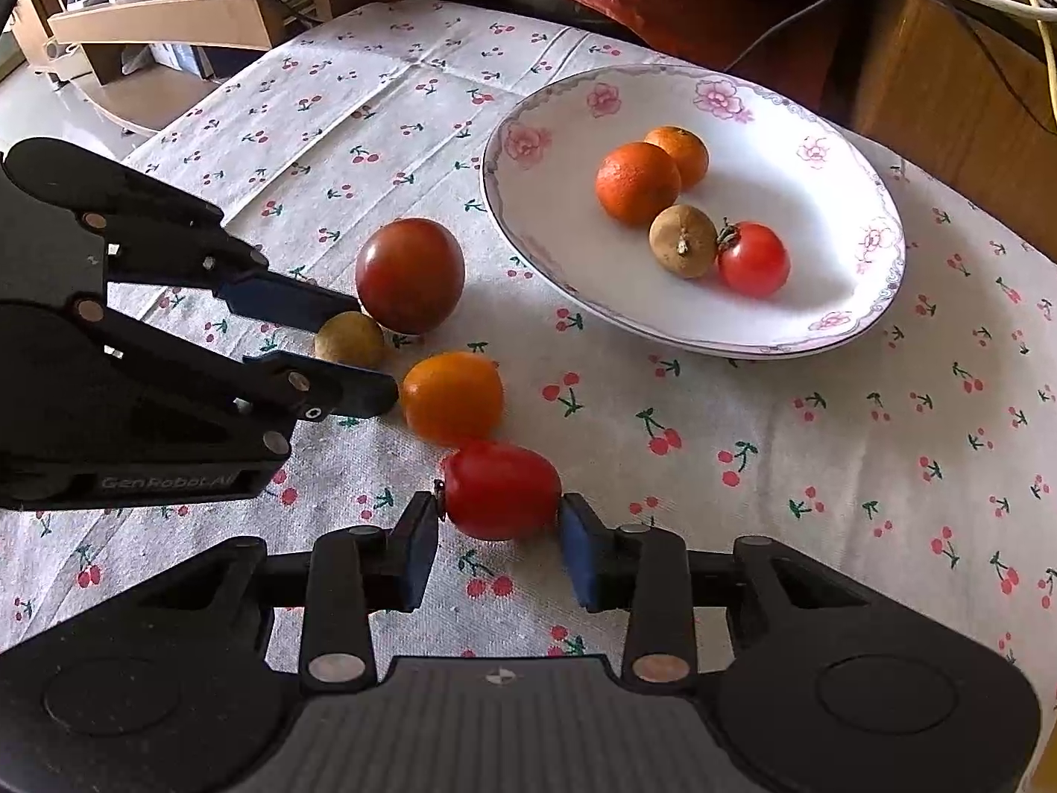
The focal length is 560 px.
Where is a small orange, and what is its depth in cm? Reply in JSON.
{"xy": [639, 181], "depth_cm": 20.6}
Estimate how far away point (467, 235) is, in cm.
24.0
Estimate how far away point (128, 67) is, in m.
0.698
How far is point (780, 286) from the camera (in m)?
0.193
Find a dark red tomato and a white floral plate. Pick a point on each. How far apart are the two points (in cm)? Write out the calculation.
Dark red tomato: at (502, 490), depth ≈ 14.3 cm
White floral plate: at (783, 171), depth ≈ 23.7 cm
Difference across the image ≈ 19.2 cm
Depth difference = 23.7 - 14.3 = 9.4 cm
Total distance = sqrt(difference across the image^2 + depth difference^2) = sqrt(19.2^2 + 9.4^2) = 21.4 cm
